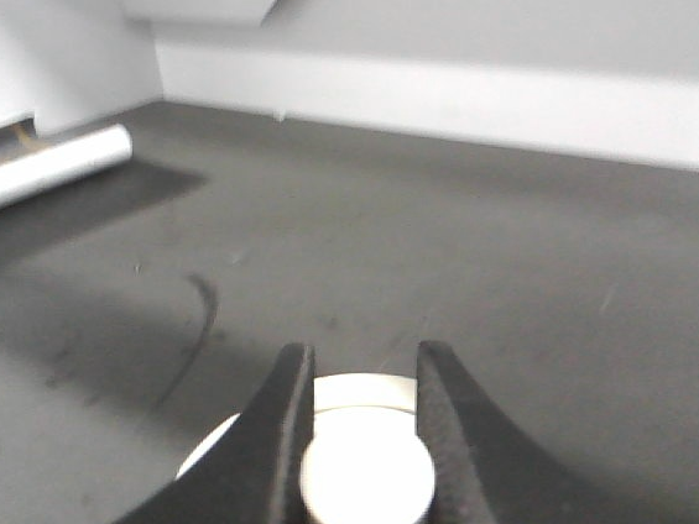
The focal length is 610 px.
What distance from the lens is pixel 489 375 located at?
37.9 cm

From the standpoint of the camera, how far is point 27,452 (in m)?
0.344

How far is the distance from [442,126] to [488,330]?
16.74 inches

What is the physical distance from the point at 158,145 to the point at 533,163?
18.70 inches

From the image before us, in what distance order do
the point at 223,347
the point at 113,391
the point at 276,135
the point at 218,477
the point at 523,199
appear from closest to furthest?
the point at 218,477 → the point at 113,391 → the point at 223,347 → the point at 523,199 → the point at 276,135

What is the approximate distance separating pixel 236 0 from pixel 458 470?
856 millimetres

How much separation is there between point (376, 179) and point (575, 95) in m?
0.244

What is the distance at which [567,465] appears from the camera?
32.0 cm

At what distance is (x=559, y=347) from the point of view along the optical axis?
39.9 centimetres

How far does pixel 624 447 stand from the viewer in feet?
1.075

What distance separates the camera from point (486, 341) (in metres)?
0.408

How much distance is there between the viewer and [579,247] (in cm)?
51.0

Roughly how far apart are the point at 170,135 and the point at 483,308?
0.570 metres

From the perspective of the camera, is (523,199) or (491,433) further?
(523,199)

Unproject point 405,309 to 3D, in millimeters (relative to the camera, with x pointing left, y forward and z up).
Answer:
(-41, 445, -35)

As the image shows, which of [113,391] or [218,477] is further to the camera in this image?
[113,391]

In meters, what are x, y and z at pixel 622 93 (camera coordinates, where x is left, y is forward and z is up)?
(-0.295, 0.650, 0.182)

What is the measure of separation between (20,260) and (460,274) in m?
0.380

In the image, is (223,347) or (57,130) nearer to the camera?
(223,347)

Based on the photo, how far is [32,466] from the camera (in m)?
0.335

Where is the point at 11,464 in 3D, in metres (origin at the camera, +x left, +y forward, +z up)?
(0.180, 0.337, -0.108)

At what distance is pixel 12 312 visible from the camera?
469 millimetres

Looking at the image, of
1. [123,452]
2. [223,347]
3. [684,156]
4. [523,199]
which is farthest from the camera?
[684,156]
